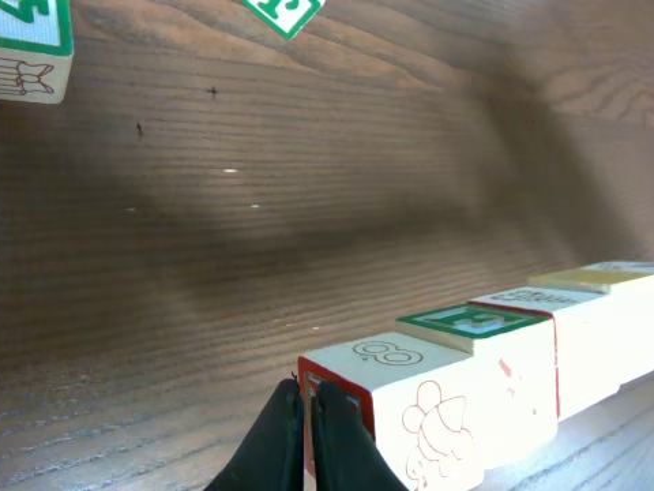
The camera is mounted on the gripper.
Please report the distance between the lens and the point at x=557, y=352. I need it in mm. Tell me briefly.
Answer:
Relative to the camera, the point at x=557, y=352 sits at a depth of 118 millimeters.
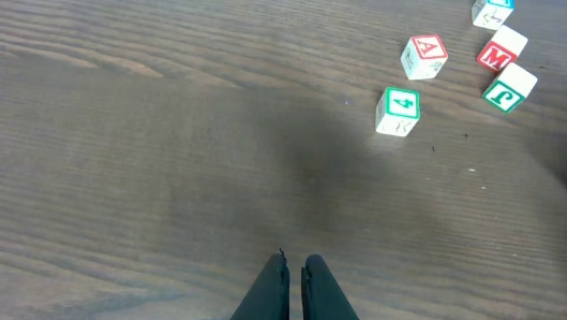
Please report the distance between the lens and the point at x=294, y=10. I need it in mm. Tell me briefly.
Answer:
Relative to the camera, the point at x=294, y=10 sits at a depth of 376 millimeters.
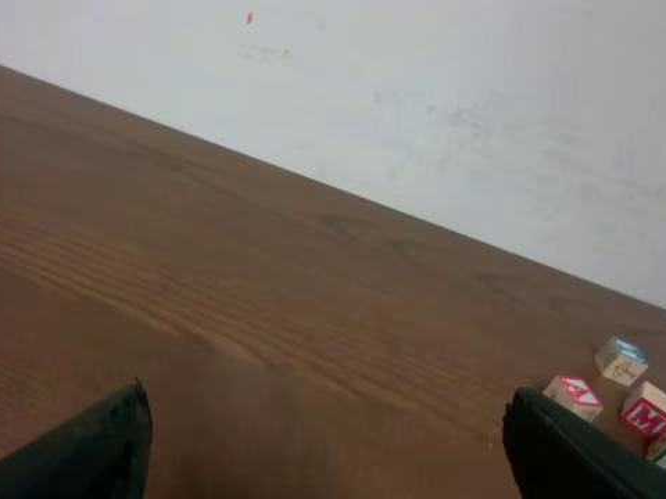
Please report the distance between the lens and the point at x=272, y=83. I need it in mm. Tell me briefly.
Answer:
Relative to the camera, the point at x=272, y=83 sits at a depth of 556 millimeters.
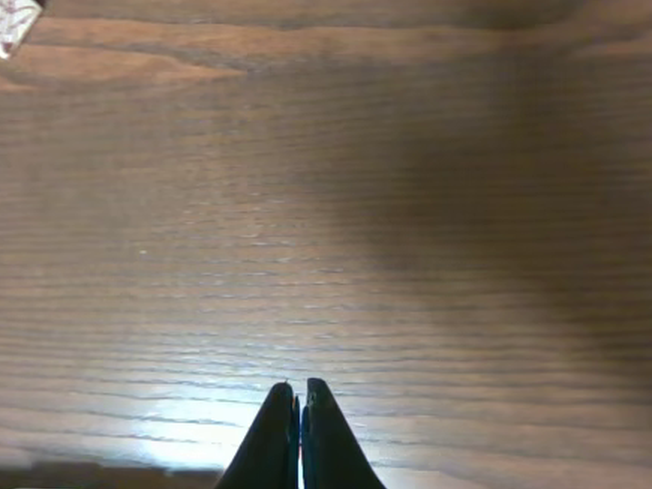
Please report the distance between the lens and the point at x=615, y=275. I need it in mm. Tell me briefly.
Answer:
Relative to the camera, the point at x=615, y=275 sits at a depth of 199 millimeters.
